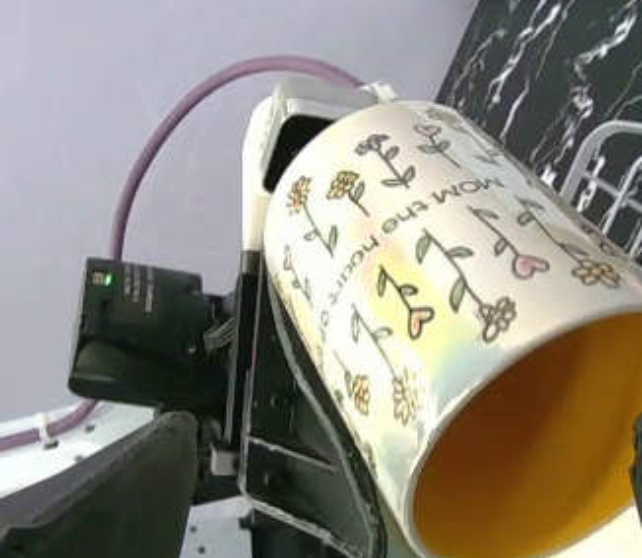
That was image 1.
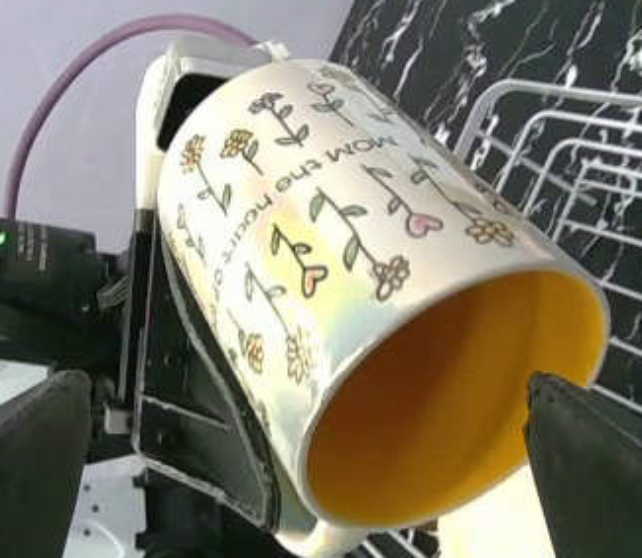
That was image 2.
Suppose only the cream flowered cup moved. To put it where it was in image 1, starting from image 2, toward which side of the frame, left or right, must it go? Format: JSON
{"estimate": "right"}
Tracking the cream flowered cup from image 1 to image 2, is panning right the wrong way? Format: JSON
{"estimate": "yes"}
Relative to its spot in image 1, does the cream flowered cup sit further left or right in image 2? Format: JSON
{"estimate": "left"}
